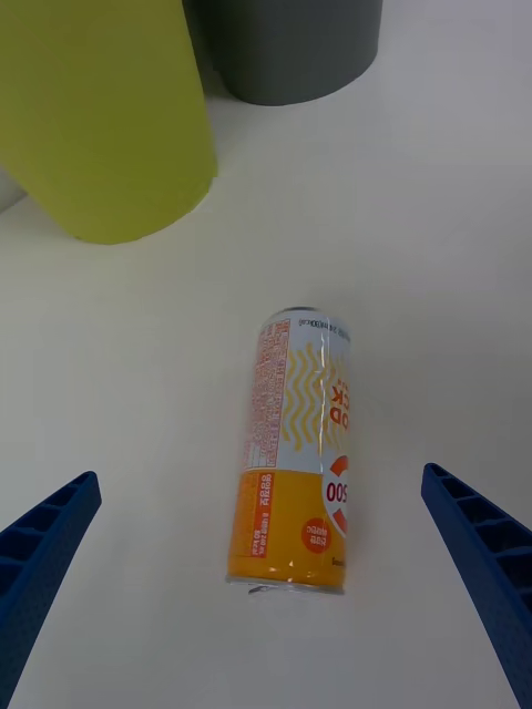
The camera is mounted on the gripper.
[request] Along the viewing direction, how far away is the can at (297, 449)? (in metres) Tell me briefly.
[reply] Its depth is about 0.196m.
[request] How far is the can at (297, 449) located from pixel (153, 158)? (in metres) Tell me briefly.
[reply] I get 0.239m.
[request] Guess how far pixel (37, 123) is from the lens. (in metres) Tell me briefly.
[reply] Pixel (37, 123) sits about 0.265m away.
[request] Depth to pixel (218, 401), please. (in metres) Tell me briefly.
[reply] Looks like 0.269m.
